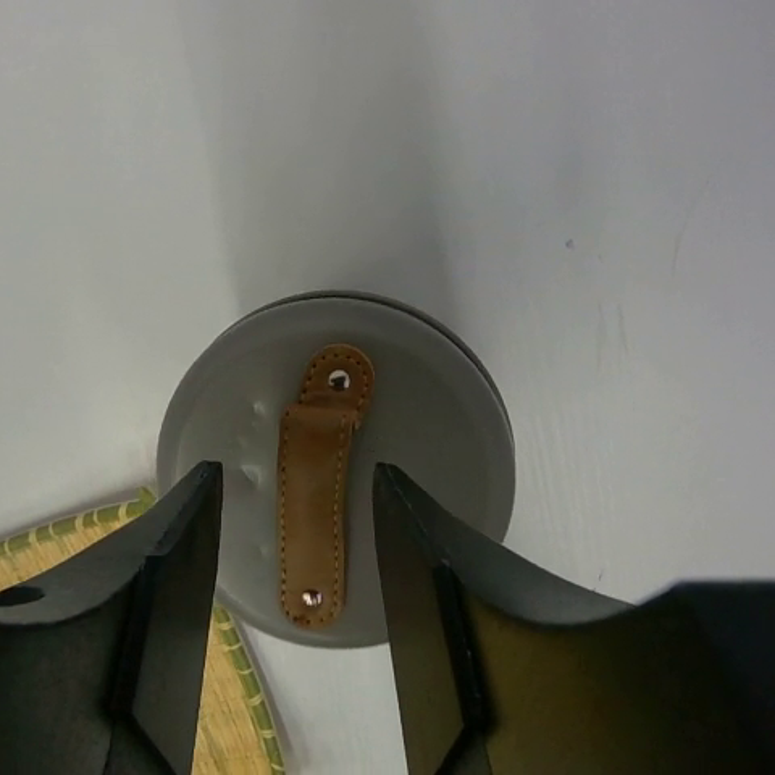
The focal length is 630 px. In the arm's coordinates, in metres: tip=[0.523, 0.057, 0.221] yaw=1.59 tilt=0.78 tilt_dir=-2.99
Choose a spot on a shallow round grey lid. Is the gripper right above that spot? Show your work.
Shallow round grey lid: pixel (435, 423)
Spot straight below the gripper: (305, 461)
Error right in the picture ≈ 0.034 m
Error up in the picture ≈ 0.010 m
Picture right, in the arm's axes = (cos(yaw), sin(yaw)) = (cos(1.59), sin(1.59)) = (-0.019, 1.000)
Picture up, in the arm's axes = (-sin(yaw), cos(yaw)) = (-1.000, -0.019)
Move = error right · picture right + error up · picture up = 0.034 · (-0.019, 1.000) + 0.010 · (-1.000, -0.019) = (-0.011, 0.034) m
New position = tip + move = (0.523, 0.057) + (-0.011, 0.034) = (0.512, 0.091) m
Length of the move = √((-0.011)² + 0.034²) = 0.036 m
Lined up (within 0.02 m)? 0.036 ≥ 0.02, so no
